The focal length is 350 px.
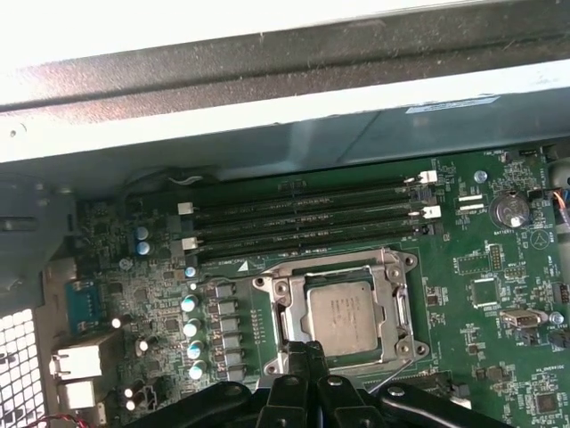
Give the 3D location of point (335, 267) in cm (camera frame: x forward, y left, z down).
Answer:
(21.7, -3.1, 3.0)

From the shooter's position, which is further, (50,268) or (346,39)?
(50,268)

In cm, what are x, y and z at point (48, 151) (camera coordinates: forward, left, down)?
(7.2, 4.9, -1.4)

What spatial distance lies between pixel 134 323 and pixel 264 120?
0.631ft

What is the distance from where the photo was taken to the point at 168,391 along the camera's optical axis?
21.7 centimetres

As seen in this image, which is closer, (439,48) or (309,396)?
(439,48)

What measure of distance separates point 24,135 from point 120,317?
16.4 centimetres

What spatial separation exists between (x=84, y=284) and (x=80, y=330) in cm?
2.7

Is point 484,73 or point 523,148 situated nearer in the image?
point 484,73

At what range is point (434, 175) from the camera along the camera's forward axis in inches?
7.98

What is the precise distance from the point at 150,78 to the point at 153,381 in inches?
7.79

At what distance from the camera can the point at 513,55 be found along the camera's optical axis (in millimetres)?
72

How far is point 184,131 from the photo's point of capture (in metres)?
0.071

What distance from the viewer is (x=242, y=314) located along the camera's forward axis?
218mm

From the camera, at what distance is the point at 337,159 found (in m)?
0.194

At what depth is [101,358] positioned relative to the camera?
19.2 cm

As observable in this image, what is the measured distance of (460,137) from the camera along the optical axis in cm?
17.5

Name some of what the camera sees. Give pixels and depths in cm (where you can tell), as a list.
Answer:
- cpu cover (290, 294): 21.2 cm
- thin silver lever rod (392, 376)
